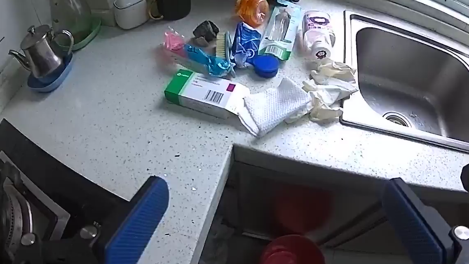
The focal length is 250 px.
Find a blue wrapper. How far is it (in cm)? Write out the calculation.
Pixel: (247, 38)
Edge pixels: (232, 42), (258, 49)
Size in pixels = sqrt((258 - 232)**2 + (49 - 42)**2) = 27 px
Real size ~ 4.9 cm
Distance from the camera = focal length * real size / size in pixels = 250 * 4.9 / 27 = 45.4 cm
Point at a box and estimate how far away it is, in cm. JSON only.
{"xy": [213, 96], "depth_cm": 37.3}
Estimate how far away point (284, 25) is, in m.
0.533
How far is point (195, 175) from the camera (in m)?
0.313
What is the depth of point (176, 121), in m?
0.364
